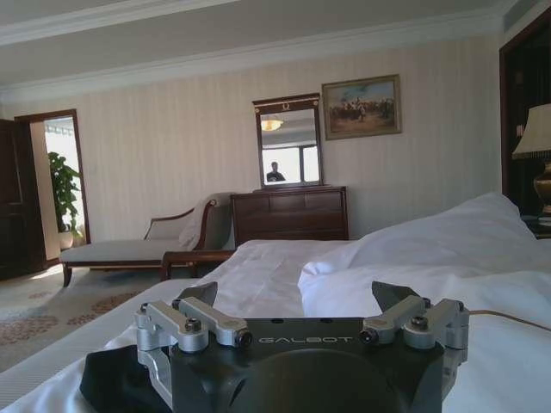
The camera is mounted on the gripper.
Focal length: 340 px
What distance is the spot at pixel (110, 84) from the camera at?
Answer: Around 409.7 cm.
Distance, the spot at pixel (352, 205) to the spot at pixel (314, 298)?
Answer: Best guess: 324.3 cm.
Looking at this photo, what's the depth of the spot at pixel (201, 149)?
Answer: It's about 395.7 cm away.
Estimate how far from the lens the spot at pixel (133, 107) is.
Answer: Somewhere near 406.7 cm.
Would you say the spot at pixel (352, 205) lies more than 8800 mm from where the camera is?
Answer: no
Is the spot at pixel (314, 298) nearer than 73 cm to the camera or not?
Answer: yes
